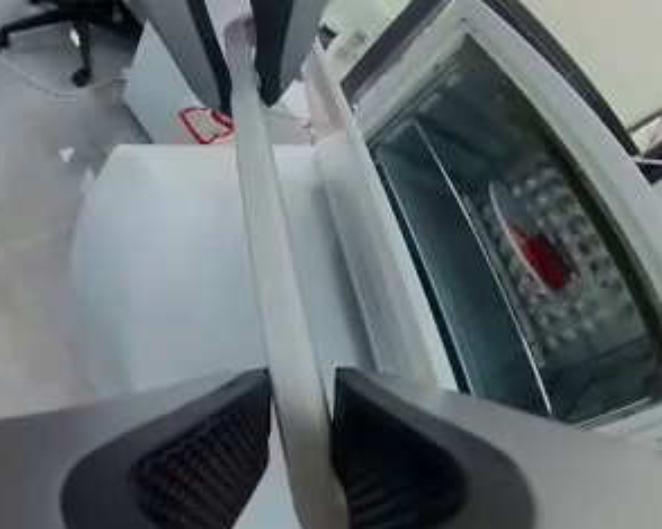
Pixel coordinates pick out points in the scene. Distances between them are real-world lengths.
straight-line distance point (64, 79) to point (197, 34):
53 inches
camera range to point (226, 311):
10 inches
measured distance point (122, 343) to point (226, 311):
3 inches
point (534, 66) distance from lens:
8 inches
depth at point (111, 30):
41 inches
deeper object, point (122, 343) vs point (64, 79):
Point (64, 79)
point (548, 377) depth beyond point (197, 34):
10 inches
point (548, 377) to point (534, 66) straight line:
14 inches
